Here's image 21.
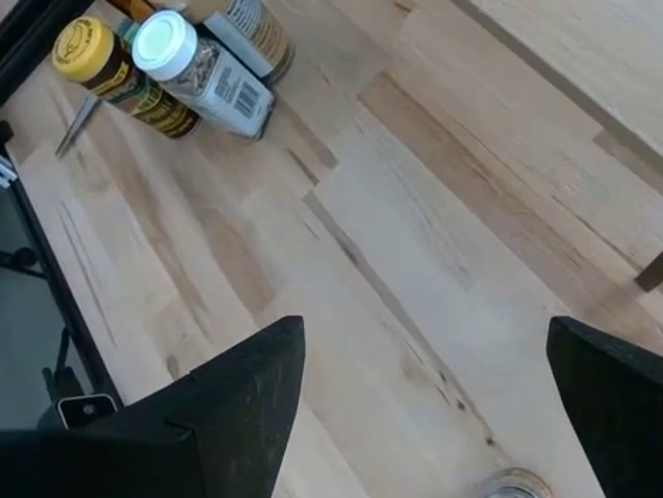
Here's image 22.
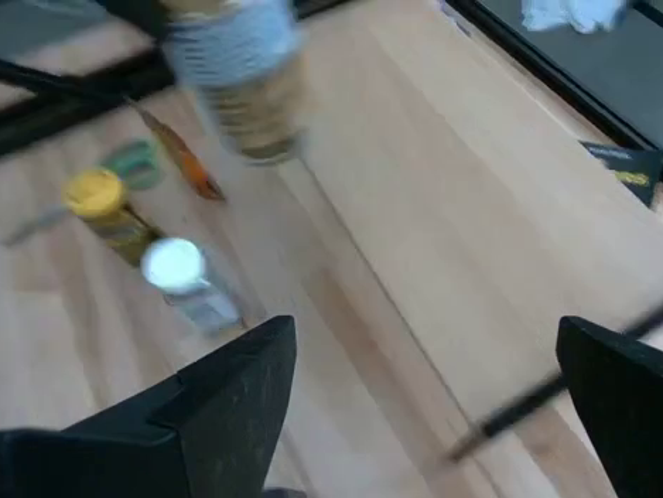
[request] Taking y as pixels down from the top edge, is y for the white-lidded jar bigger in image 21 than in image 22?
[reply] no
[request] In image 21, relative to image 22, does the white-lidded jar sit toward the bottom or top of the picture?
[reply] top
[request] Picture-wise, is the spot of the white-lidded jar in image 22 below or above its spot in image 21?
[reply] below
